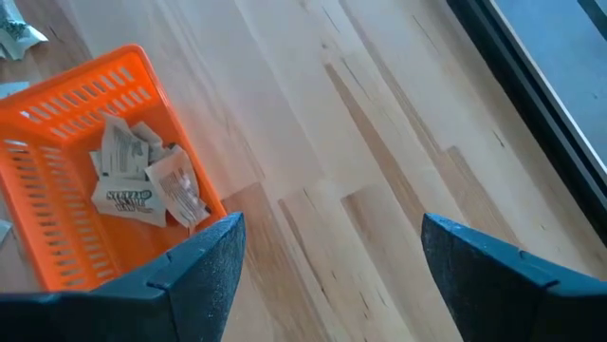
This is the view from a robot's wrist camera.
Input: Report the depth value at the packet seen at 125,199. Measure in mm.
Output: It's about 235 millimeters away.
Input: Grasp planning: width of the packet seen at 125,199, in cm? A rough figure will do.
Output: It's about 3 centimeters across.
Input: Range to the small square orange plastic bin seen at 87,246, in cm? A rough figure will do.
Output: The depth is 21 centimeters.
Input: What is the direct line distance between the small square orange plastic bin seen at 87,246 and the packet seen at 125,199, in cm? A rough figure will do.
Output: That's roughly 4 centimeters.
